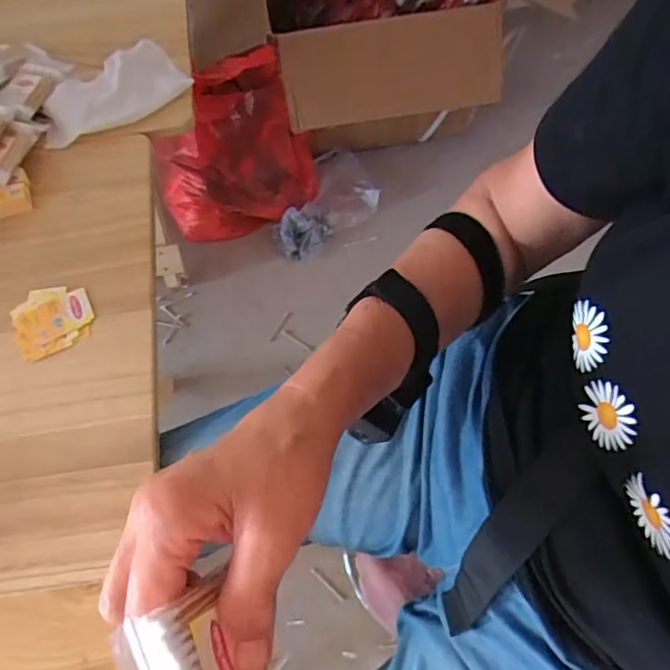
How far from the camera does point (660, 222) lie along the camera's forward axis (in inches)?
9.08

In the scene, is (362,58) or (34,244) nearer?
(34,244)

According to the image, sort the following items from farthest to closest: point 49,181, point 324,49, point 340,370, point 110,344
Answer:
point 324,49 > point 49,181 > point 110,344 > point 340,370

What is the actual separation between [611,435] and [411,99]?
2.967 ft

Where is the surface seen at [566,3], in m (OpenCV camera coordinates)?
(0.494, -0.708, 1.197)

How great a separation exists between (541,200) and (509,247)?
0.035 meters

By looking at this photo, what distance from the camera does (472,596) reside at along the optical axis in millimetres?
367

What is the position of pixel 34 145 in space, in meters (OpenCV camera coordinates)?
(-0.348, -0.218, 0.621)

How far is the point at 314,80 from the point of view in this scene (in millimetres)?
996

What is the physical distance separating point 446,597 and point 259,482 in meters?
0.263

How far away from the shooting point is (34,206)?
0.596 m

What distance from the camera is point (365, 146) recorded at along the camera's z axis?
3.933 ft

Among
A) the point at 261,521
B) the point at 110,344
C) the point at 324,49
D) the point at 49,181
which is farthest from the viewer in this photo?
the point at 324,49

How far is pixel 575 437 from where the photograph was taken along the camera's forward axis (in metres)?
0.293

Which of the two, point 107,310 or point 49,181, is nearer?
point 107,310

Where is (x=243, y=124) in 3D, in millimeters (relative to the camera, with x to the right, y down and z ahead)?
(-179, -406, 1057)

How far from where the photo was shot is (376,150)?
120.7 centimetres

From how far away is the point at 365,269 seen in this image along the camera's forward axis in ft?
3.798

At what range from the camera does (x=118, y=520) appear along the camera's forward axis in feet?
1.491

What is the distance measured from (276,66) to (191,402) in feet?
2.110

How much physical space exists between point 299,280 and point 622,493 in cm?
90.7

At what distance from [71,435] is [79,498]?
0.059 metres

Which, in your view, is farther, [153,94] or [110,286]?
[153,94]
